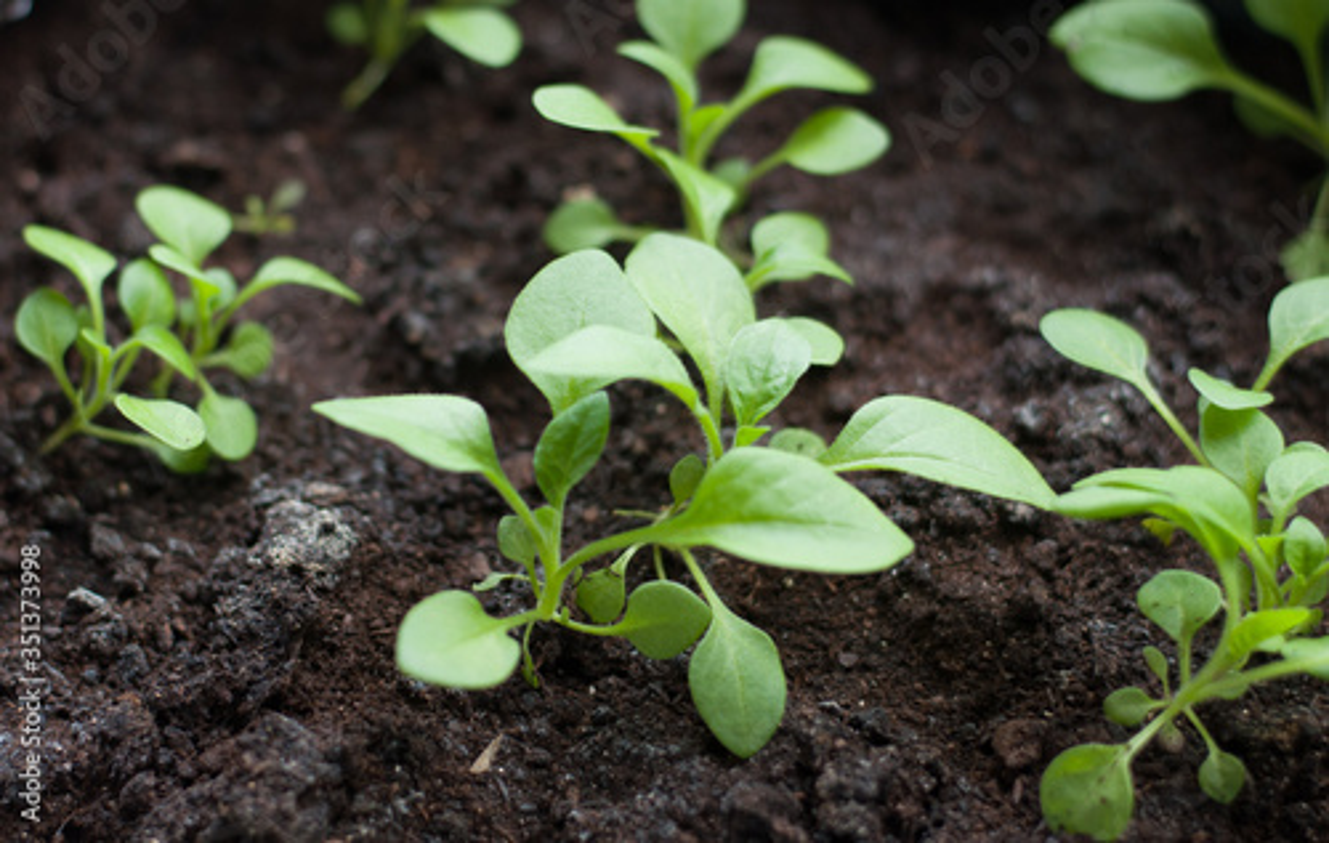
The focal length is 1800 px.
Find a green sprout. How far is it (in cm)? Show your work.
Pixel: (703, 490)
Opposite edges: (320, 410), (1000, 437)
Apparent size = √((1000 − 320)² + (437 − 410)²) = 681 px
Real size ≈ 7.8 cm
Depth = focal length × real size ÷ apparent size = 1800 × 7.8 ÷ 681 = 20.6 cm
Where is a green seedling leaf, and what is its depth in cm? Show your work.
Pixel: (785, 517)
Opposite edges: (647, 527), (913, 543)
Apparent size = √((913 − 647)² + (543 − 527)²) = 266 px
Real size ≈ 2.8 cm
Depth = focal length × real size ÷ apparent size = 1800 × 2.8 ÷ 266 = 18.9 cm
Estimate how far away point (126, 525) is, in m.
0.24
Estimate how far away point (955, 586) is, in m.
0.22
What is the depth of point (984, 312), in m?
0.27
